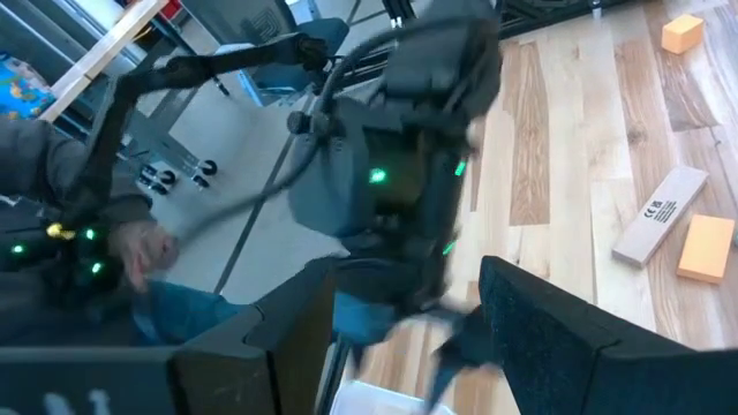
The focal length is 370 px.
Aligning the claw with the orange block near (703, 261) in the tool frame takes 0.286 metres to the right and 0.103 metres down.
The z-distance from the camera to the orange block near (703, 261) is 0.332 metres.
